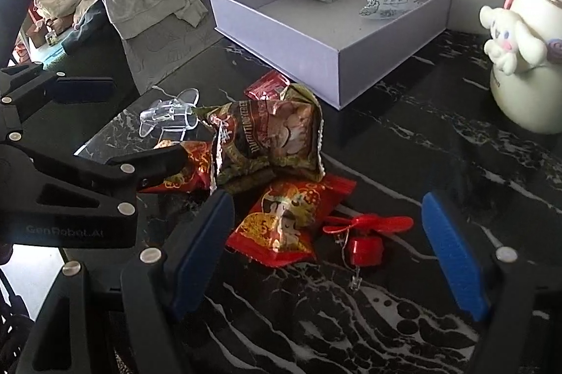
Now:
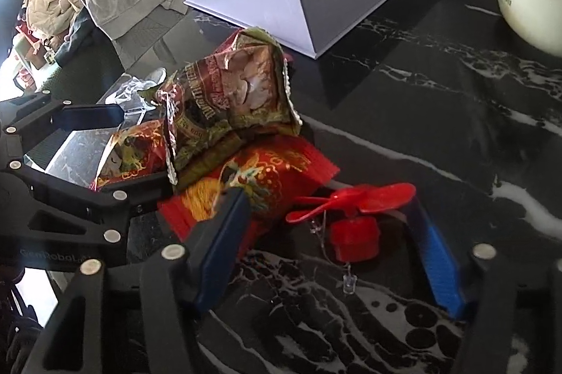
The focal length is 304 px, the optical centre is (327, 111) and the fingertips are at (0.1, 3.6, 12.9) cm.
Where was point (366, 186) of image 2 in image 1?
[374, 214]
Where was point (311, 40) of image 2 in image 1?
[339, 96]
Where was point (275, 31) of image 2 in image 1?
[309, 81]
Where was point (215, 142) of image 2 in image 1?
[254, 171]
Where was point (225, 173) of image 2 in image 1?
[264, 204]
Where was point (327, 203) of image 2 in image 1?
[352, 224]
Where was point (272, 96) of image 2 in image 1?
[306, 147]
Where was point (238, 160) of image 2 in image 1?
[273, 193]
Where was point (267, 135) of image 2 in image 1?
[295, 175]
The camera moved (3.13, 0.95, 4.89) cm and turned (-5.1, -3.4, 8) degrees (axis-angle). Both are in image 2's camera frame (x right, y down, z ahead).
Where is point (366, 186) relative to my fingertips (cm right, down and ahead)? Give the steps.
Same point in image 1: (374, 214)
Lens distortion: too large to triangulate
Depth ≈ 14.2 cm
Right of the camera = (x − centre x) × depth / focal length = (366 − 327) × 14.2 / 304 = 1.8 cm
Down from the camera = (y − centre y) × depth / focal length = (186 − 111) × 14.2 / 304 = 3.5 cm
From the fingertips = (right, down, depth) − fingertips = (1.8, 3.5, 14.2) − (0.1, 3.6, 12.9) = (1.7, -0.1, 1.3) cm
Between the fingers? maybe
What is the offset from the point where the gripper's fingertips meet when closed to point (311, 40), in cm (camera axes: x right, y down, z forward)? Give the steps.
Same point in image 1: (339, 96)
Lens distortion: small
With the camera's turn undone = (339, 96) rotated by (5.1, 3.4, -8) degrees = (353, 66)
Shift in x = 353 − 311 = 42 px
Pixels from centre = 353 − 327 = 26 px
Depth = (focal length × move right − pixels from centre × move ahead) / shift = (304 × 3.13 − 26 × 4.89) / 42 = (951.52 − 127.14) / 42 = 824.38 / 42 = 19.6 cm
Right of the camera = (x − centre x) × depth / focal length = (311 − 327) × 19.6 / 304 = -1.0 cm
Down from the camera = (y − centre y) × depth / focal length = (40 − 111) × 19.6 / 304 = -4.6 cm
From the fingertips = (right, down, depth) − fingertips = (-1.0, -4.6, 19.6) − (0.1, 3.6, 12.9) = (-1.1, -8.2, 6.7) cm
Between the fingers? no
